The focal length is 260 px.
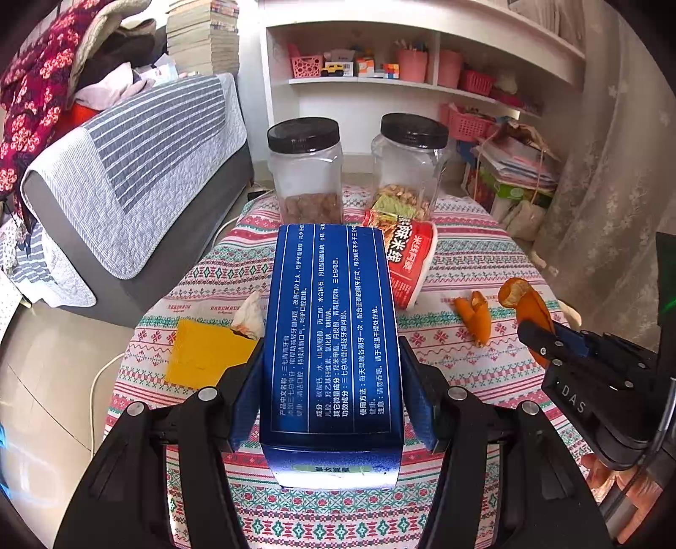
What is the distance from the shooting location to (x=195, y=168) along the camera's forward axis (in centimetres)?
57.7

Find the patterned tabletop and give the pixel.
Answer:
(203,270)

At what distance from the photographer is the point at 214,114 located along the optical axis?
0.598 meters

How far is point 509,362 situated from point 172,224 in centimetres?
69.0

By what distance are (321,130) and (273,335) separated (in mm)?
267

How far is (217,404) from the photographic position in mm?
71

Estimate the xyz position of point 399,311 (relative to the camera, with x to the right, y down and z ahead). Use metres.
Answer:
(0.077, 0.038, 0.295)

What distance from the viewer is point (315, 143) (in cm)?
27.4

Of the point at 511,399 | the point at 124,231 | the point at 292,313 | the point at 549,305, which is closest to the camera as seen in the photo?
the point at 292,313

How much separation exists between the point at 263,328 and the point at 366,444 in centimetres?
20.4

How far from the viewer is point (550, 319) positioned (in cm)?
14.7

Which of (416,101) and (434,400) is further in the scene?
(416,101)

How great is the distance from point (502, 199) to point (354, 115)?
652 millimetres

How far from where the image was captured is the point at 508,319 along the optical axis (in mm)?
277

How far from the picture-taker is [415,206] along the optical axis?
0.358 meters

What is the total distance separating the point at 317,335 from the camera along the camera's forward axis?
10.4 centimetres

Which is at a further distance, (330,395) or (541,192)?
(541,192)

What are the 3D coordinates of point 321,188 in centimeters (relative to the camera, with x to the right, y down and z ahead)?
(-1.5, -11.7, 32.3)
